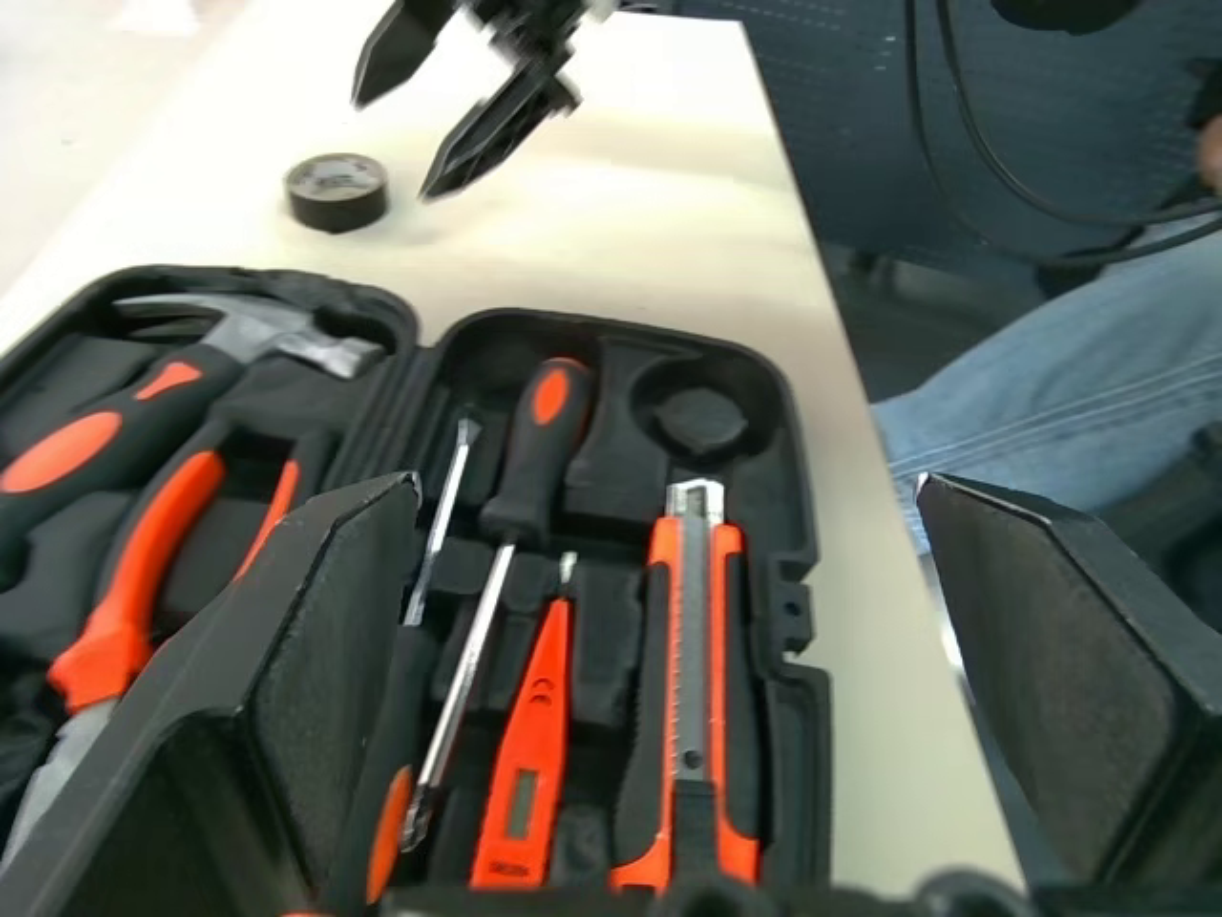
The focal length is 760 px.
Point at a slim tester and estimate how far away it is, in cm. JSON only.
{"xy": [526, 767], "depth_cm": 19.6}
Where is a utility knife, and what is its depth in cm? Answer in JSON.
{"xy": [688, 690], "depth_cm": 21.2}
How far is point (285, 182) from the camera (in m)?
0.373
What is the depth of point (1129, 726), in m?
0.064
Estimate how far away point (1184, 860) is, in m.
0.060
